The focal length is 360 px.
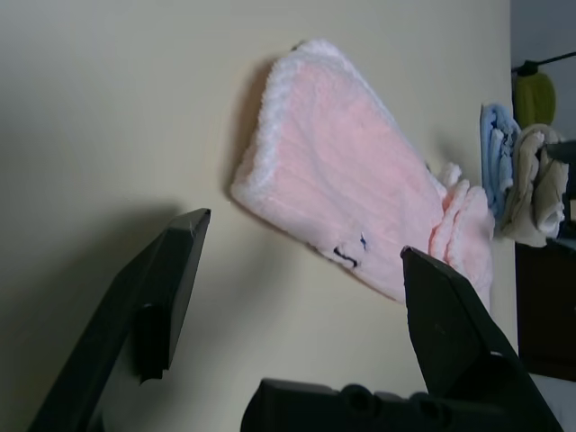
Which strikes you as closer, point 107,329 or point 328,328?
point 107,329

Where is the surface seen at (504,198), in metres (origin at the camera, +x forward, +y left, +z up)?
(0.488, -0.300, 0.027)

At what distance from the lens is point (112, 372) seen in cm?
6.5

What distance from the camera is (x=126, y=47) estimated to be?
0.15 m

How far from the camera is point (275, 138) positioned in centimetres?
17.0

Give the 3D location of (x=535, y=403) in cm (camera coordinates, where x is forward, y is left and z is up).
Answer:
(7.3, -5.1, -3.8)

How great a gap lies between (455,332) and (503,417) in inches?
1.17

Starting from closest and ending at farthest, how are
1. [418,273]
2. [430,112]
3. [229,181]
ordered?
1. [418,273]
2. [229,181]
3. [430,112]

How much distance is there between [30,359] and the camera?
0.385ft

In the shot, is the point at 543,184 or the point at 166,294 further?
the point at 543,184

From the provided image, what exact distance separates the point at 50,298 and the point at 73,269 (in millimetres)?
12

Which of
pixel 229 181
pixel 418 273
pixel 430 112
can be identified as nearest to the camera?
pixel 418 273

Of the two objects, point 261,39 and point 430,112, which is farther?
point 430,112

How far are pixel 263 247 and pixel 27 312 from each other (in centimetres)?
10.8

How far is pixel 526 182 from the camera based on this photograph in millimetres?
463

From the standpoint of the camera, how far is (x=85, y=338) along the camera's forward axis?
6.8 cm

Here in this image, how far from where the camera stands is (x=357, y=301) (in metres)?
0.25

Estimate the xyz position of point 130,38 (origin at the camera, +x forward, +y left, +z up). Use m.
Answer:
(0.148, 0.066, 0.076)

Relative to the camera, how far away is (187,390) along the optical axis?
155mm

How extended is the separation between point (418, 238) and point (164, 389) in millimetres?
215

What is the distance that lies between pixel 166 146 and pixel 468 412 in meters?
0.15

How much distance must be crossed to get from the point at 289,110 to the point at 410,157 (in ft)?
0.41

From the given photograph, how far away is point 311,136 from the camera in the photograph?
193mm
